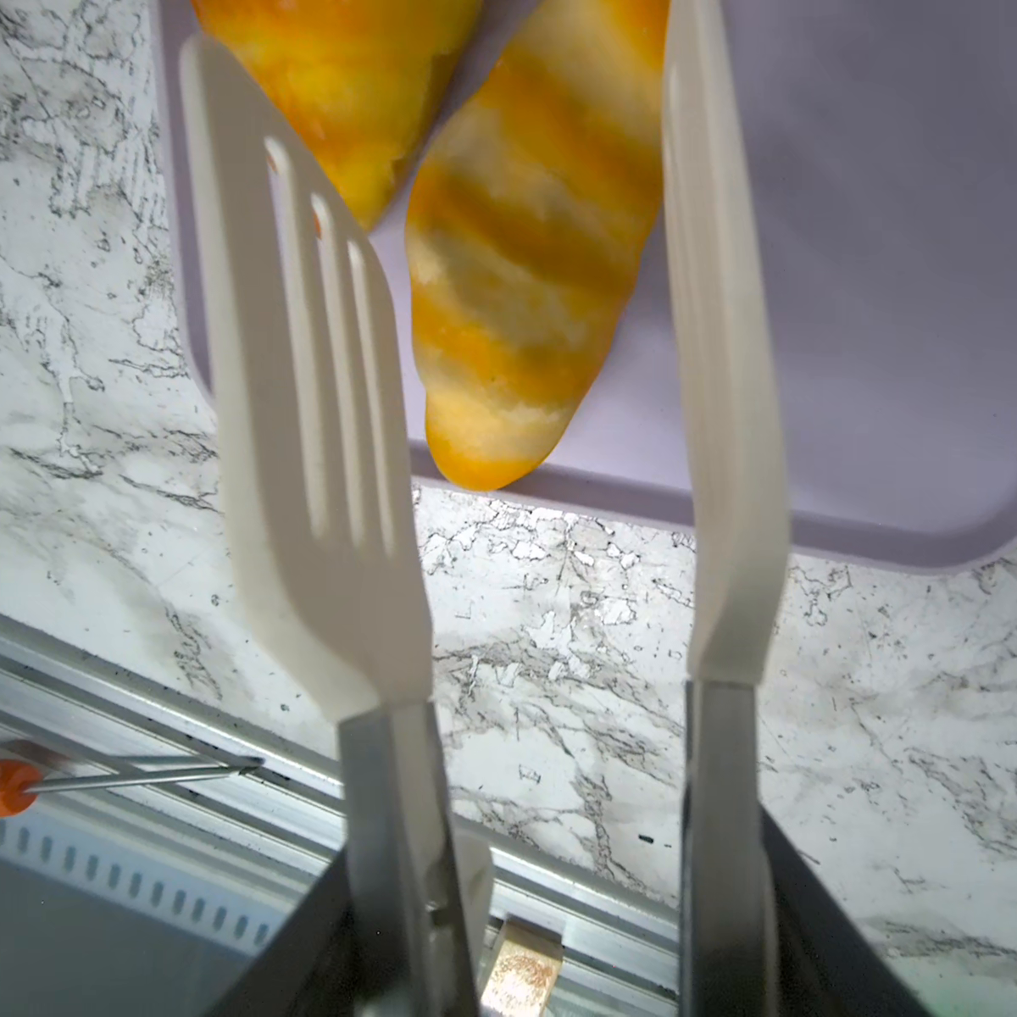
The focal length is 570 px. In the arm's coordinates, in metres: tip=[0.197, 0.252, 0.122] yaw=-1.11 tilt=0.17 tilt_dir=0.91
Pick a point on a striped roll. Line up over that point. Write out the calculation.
Striped roll: pixel (522, 264)
Where the gripper would land: (591, 537)
Offset right in the picture ≈ -0.015 m
Offset up in the picture ≈ 0.082 m
Picture right, in the arm's axes = (cos(yaw), sin(yaw)) = (cos(-1.11), sin(-1.11)) = (0.445, -0.896)
Picture up, in the arm's axes = (-sin(yaw), cos(yaw)) = (0.896, 0.445)
Move = offset right × picture right + offset up × picture up = -0.015 × (0.445, -0.896) + 0.082 × (0.896, 0.445) = (0.067, 0.050) m
Goal = tip + move = (0.197, 0.252) + (0.067, 0.050) = (0.264, 0.302) m
Length of the move = √(0.067² + 0.050²) = 0.084 m
Lined up before the move (within 0.02 m)? 0.084 ≥ 0.02, so no
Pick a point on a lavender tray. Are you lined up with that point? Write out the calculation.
Lavender tray: pixel (974, 264)
Where the gripper would land: (591, 537)
Offset right in the picture ≈ 0.108 m
Offset up in the picture ≈ 0.083 m
Picture right, in the arm's axes = (cos(yaw), sin(yaw)) = (cos(-1.11), sin(-1.11)) = (0.445, -0.896)
Picture up, in the arm's axes = (-sin(yaw), cos(yaw)) = (0.896, 0.445)
Move = offset right × picture right + offset up × picture up = 0.108 × (0.445, -0.896) + 0.083 × (0.896, 0.445) = (0.122, -0.060) m
Goal = tip + move = (0.197, 0.252) + (0.122, -0.060) = (0.319, 0.192) m
Length of the move = √(0.122² + (-0.060)²) = 0.136 m
Lined up (within 0.02 m)? 0.136 ≥ 0.02, so no
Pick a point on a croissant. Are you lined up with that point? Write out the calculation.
Croissant: pixel (366, 79)
Where the gripper would land: (591, 537)
Offset right in the picture ≈ -0.049 m
Offset up in the picture ≈ 0.119 m
Picture right, in the arm's axes = (cos(yaw), sin(yaw)) = (cos(-1.11), sin(-1.11)) = (0.445, -0.896)
Picture up, in the arm's axes = (-sin(yaw), cos(yaw)) = (0.896, 0.445)
Move = offset right × picture right + offset up × picture up = -0.049 × (0.445, -0.896) + 0.119 × (0.896, 0.445) = (0.085, 0.097) m
Goal = tip + move = (0.197, 0.252) + (0.085, 0.097) = (0.282, 0.349) m
Length of the move = √(0.085² + 0.097²) = 0.129 m
Lined up (within 0.02 m)? 0.129 ≥ 0.02, so no
